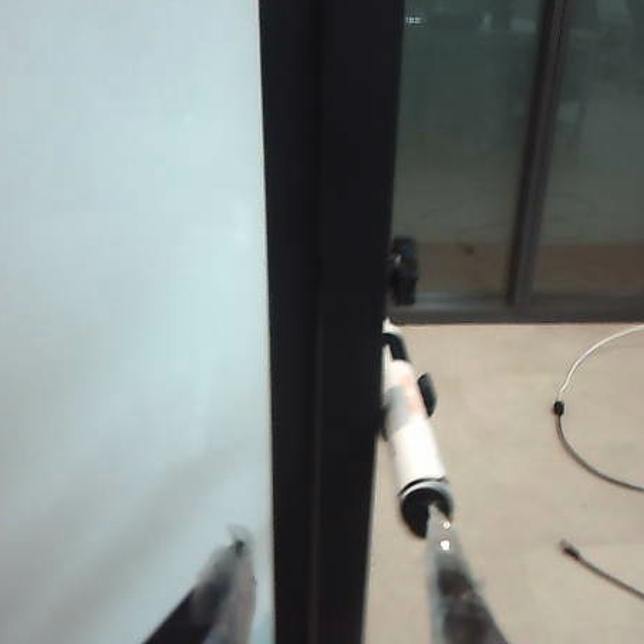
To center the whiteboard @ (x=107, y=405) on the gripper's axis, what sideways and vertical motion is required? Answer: Shift 9.1 cm left and 6.0 cm down.
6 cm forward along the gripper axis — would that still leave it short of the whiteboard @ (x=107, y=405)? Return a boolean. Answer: True
